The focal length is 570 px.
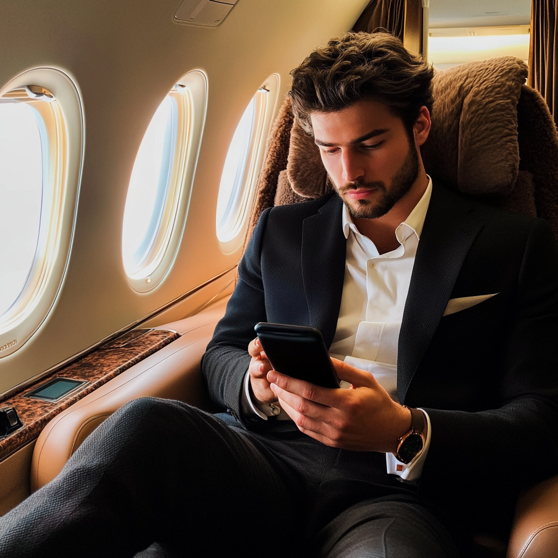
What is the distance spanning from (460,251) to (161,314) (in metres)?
1.68

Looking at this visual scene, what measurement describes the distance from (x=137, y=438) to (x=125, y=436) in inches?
0.8

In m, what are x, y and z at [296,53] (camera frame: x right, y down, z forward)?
(0.09, -1.21, 3.08)

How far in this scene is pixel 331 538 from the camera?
1085 millimetres

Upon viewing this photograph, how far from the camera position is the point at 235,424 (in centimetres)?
144

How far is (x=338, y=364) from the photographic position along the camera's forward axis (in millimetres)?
1060

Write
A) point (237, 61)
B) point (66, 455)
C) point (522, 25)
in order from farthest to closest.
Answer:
point (522, 25), point (237, 61), point (66, 455)

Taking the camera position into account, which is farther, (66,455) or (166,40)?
(166,40)

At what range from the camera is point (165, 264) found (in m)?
2.76

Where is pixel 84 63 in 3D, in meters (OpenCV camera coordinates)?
(-0.55, -0.61, 1.63)

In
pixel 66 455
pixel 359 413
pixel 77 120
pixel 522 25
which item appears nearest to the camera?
pixel 359 413

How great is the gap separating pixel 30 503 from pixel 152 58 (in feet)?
4.80

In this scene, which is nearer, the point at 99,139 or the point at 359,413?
the point at 359,413

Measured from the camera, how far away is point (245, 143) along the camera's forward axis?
3.56m

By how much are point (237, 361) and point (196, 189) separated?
5.03 ft

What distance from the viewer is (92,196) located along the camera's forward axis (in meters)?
1.97

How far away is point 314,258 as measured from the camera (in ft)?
4.79

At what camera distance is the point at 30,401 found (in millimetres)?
1677

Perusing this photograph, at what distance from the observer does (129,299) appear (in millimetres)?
2389

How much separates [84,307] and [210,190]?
107 centimetres

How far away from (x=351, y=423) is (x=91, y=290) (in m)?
1.39

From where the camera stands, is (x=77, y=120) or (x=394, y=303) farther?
(x=77, y=120)

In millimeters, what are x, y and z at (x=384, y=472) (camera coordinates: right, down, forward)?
(226, 411, 1224)
